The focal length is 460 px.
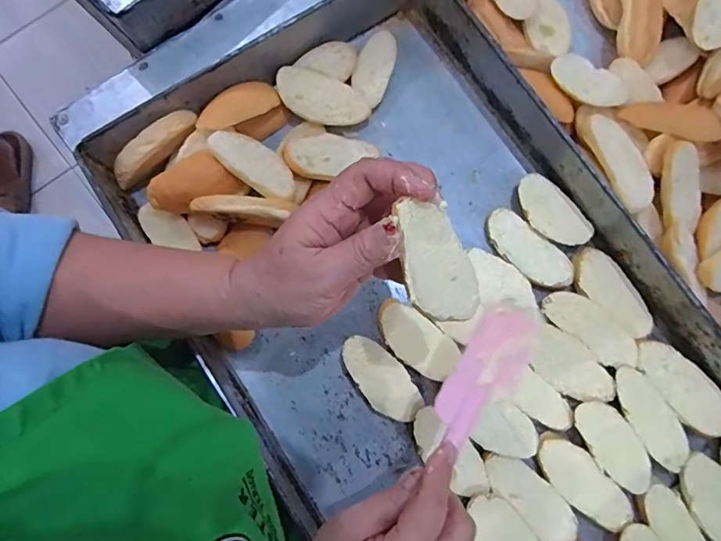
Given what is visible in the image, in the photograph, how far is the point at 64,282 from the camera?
0.887 feet

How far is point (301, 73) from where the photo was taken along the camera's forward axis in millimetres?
438

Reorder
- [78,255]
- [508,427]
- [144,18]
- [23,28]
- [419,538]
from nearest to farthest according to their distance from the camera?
[419,538] → [78,255] → [508,427] → [144,18] → [23,28]

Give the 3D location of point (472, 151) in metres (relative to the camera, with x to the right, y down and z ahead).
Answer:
(0.113, -0.120, 0.458)

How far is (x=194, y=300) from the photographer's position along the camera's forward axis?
0.906 ft

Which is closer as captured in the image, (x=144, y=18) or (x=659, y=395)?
(x=659, y=395)

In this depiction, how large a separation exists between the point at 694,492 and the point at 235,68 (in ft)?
1.780

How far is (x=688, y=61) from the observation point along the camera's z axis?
1.492 feet

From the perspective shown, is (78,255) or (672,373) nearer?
(78,255)

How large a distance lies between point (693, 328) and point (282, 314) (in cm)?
34.9

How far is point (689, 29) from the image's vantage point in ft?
1.414

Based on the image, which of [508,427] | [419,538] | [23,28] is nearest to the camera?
[419,538]

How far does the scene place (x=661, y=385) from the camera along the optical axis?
1.329ft

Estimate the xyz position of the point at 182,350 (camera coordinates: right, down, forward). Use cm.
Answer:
(-16.5, 7.4, 42.4)

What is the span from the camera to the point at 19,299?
26.6 centimetres

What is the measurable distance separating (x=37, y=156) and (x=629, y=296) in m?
1.283

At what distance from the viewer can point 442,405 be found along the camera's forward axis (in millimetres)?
293

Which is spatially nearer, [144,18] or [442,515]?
[442,515]

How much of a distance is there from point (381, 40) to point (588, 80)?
20.2cm

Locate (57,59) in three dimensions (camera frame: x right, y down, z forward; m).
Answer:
(-0.866, -0.605, 1.305)

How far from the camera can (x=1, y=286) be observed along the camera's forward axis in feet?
0.864

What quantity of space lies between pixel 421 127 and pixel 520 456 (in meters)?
0.318

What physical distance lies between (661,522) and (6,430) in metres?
0.462
